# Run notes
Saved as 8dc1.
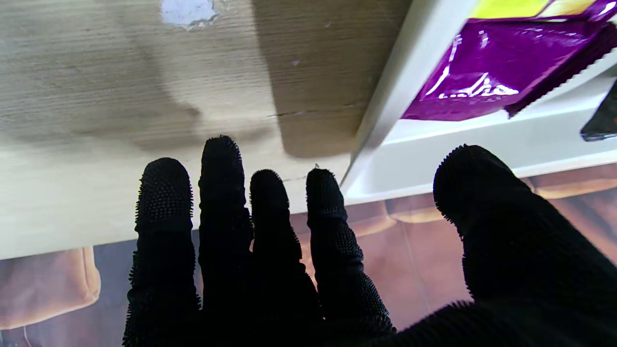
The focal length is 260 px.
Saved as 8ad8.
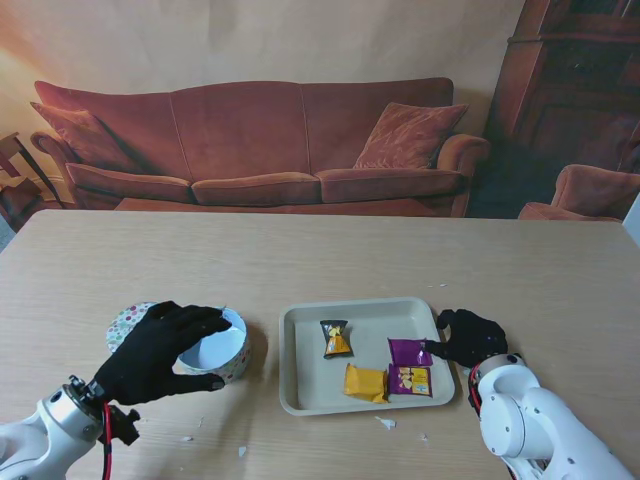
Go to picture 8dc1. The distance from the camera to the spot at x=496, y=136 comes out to 22.5 centimeters.
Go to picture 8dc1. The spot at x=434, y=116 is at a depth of 14.4 centimeters.
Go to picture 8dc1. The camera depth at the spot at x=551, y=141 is 22.4 centimeters.
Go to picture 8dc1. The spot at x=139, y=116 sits 12.9 centimeters from the camera.
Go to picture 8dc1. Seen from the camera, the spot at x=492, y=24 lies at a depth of 9.2 centimeters.
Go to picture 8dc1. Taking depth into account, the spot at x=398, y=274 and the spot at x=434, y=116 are 65.2 centimeters apart.
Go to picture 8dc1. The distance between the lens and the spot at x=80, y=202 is 23.2 centimeters.
